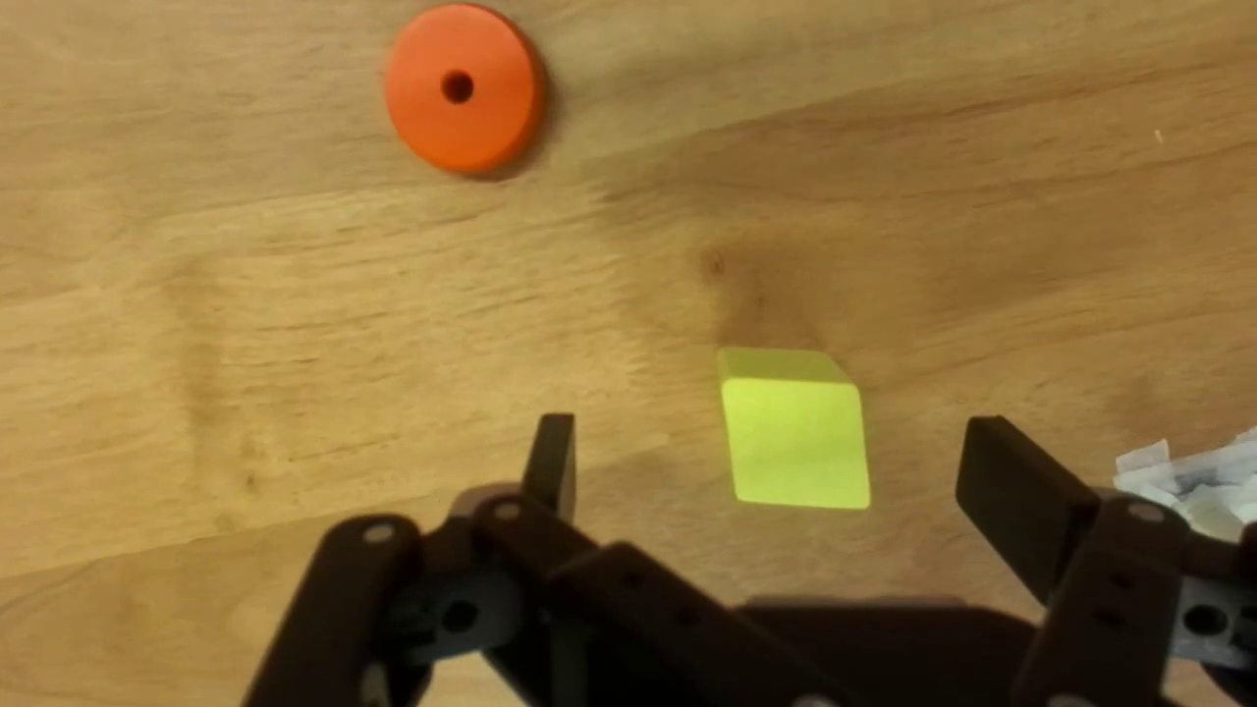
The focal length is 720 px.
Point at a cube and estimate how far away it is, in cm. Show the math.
Pixel: (800, 443)
Edges: (727, 432), (863, 424)
Size in the image = √((863 - 727)² + (432 - 424)²) = 136 px
True size ≈ 2.8 cm
Distance = focal length × true size / size in the image = 720 × 2.8 / 136 = 14.8 cm
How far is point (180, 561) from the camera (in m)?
0.211
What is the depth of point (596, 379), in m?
0.188
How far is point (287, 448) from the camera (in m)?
0.200
